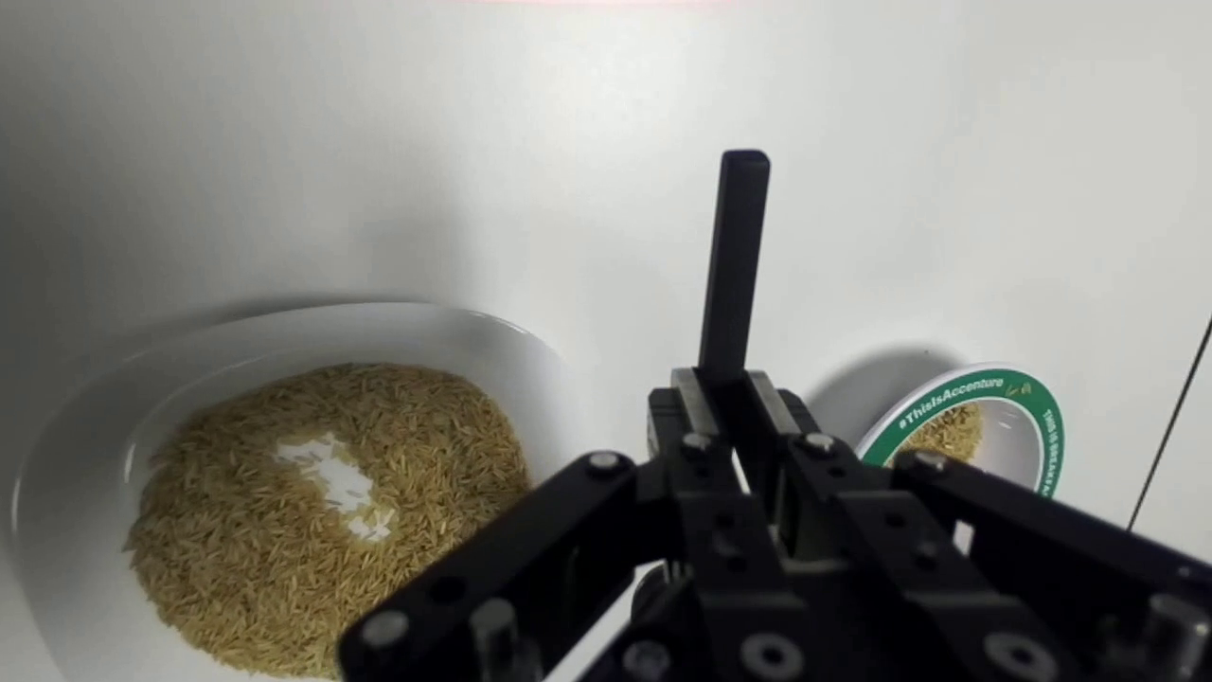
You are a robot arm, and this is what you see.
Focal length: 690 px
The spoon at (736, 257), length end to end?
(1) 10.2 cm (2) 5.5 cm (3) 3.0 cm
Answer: 2
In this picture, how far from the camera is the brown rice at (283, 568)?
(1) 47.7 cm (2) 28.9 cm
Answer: 2
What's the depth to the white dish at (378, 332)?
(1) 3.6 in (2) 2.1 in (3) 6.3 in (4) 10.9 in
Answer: 4
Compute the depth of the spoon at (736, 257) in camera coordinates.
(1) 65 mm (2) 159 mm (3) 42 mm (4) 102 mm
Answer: 2
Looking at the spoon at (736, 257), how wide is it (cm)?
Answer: 1.1 cm
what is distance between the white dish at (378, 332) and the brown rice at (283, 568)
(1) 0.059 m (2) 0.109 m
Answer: 2
